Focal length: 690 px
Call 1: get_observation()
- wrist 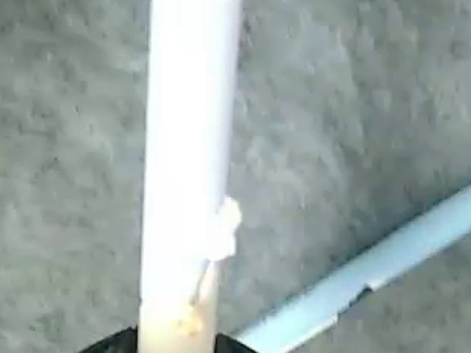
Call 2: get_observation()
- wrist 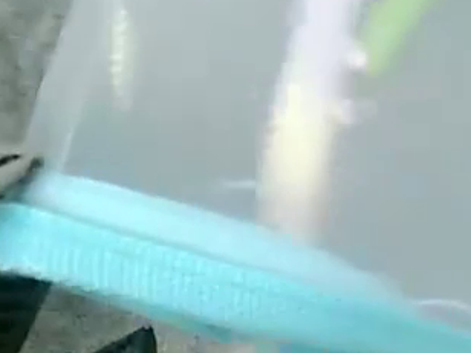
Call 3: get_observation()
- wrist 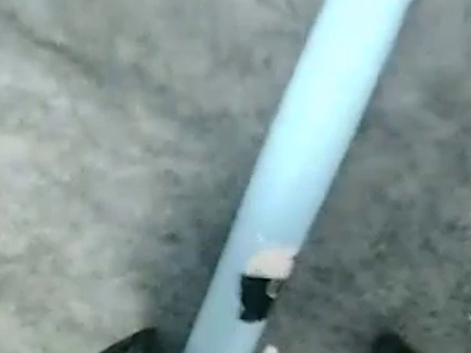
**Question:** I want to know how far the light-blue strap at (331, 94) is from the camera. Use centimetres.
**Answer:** The range from the camera to the light-blue strap at (331, 94) is 10.1 centimeters.

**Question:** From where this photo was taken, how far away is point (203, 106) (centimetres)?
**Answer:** Point (203, 106) is at a depth of 10.5 centimeters.

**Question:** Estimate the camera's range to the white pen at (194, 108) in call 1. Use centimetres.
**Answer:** The distance between the lens and the white pen at (194, 108) in call 1 is 10.3 centimeters.

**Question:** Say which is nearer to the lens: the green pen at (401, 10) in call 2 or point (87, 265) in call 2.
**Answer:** Checking the green pen at (401, 10) in call 2 against point (87, 265) in call 2, the one with less depth is point (87, 265) in call 2.

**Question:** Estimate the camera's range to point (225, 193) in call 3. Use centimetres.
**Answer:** Point (225, 193) in call 3 has a depth from the camera of 10.9 centimeters.

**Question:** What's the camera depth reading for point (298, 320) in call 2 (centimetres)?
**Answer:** The range from the camera to point (298, 320) in call 2 is 12.2 centimeters.

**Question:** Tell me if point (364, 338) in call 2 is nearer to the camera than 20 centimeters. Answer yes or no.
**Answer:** Yes

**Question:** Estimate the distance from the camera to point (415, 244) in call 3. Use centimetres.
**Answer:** The camera depth at point (415, 244) in call 3 is 11.2 centimeters.

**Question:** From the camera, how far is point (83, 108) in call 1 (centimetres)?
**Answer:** The z-distance from the camera to point (83, 108) in call 1 is 19.2 centimeters.

